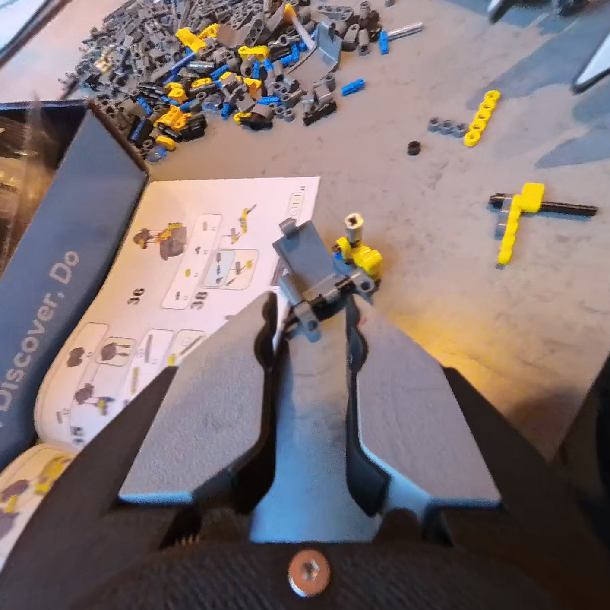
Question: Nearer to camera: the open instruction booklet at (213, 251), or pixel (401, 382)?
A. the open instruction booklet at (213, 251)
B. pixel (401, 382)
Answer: B

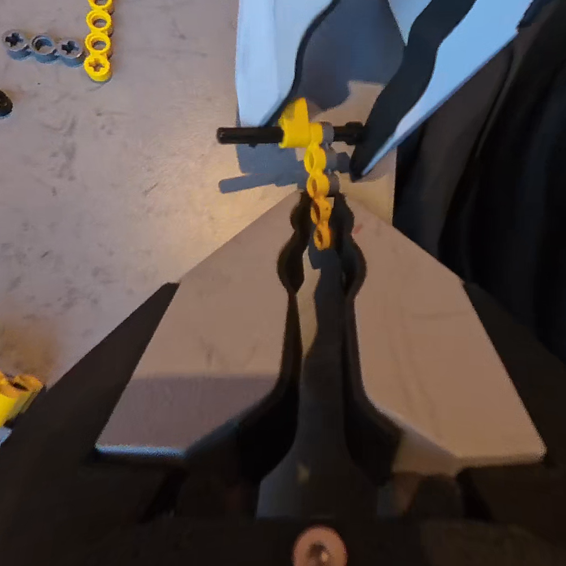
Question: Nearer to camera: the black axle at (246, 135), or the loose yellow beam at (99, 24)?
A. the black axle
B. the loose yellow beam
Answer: A

